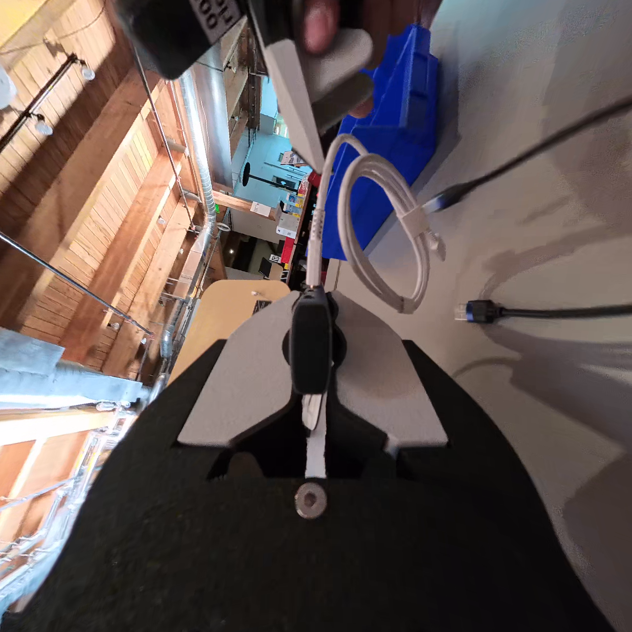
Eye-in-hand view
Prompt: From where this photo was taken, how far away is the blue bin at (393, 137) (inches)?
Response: About 11.5 inches from the camera.

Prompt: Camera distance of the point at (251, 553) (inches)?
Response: About 1.7 inches.

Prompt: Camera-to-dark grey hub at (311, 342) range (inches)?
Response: Somewhere near 2.9 inches.

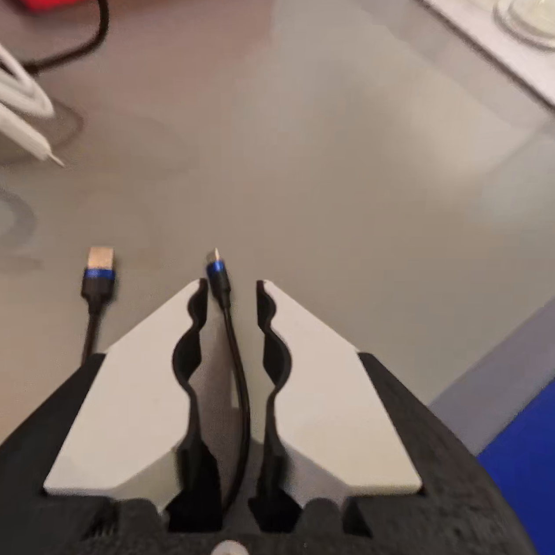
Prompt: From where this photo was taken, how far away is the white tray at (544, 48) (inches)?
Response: About 15.3 inches from the camera.

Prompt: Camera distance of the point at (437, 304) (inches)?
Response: About 8.6 inches.

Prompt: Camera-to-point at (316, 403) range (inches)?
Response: Somewhere near 3.1 inches.

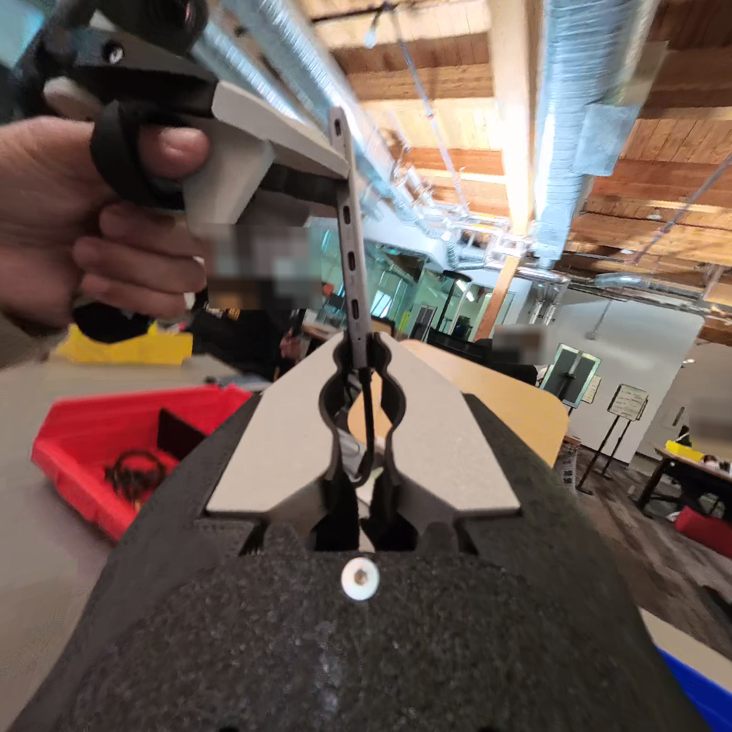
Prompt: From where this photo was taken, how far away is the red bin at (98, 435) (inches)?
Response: About 16.9 inches from the camera.

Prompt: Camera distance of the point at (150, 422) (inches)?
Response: About 19.5 inches.

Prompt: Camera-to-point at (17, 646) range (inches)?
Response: Somewhere near 9.3 inches.

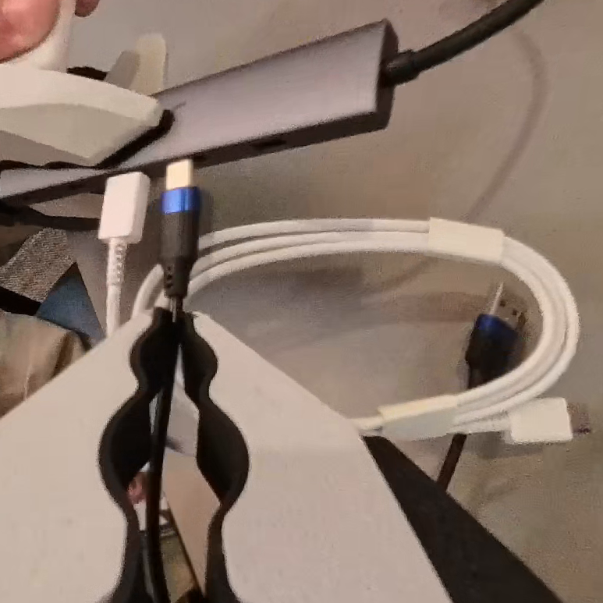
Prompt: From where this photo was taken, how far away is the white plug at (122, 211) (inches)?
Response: About 6.3 inches from the camera.

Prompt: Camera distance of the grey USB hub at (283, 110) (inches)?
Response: About 5.7 inches.

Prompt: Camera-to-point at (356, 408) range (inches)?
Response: Somewhere near 9.3 inches.

